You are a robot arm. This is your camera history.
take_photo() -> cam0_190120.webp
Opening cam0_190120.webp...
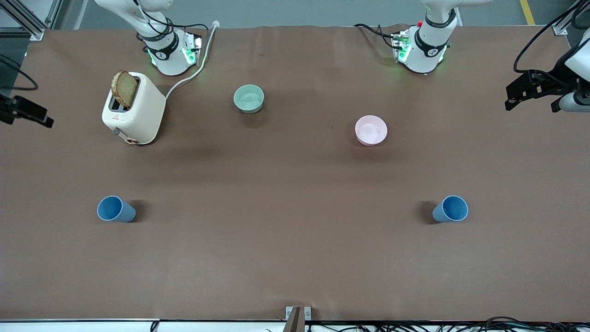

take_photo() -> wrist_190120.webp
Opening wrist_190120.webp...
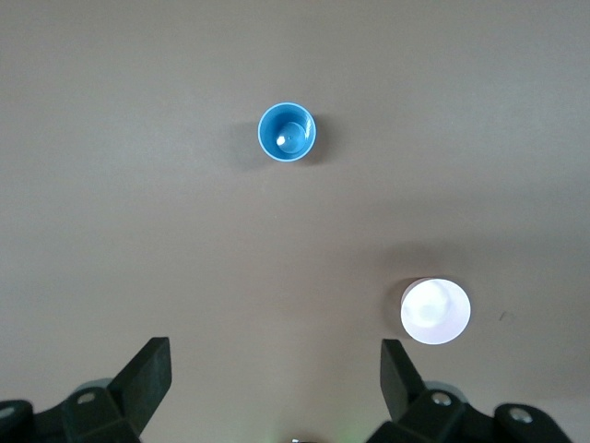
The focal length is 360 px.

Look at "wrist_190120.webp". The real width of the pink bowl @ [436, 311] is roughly 0.121 m.
